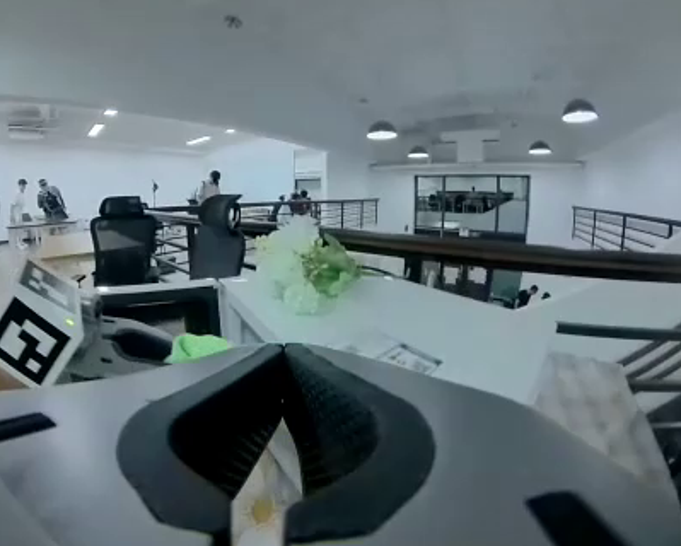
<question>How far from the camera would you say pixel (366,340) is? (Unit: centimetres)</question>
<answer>28.6 cm</answer>
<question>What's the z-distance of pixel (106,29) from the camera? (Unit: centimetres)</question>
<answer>119.1 cm</answer>
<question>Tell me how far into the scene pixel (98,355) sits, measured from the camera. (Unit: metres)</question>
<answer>0.159 m</answer>
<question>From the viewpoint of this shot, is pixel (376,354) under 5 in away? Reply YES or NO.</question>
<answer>NO</answer>
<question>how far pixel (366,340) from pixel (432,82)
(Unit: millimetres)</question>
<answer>5216 mm</answer>
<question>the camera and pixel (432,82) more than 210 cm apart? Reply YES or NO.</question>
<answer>YES</answer>
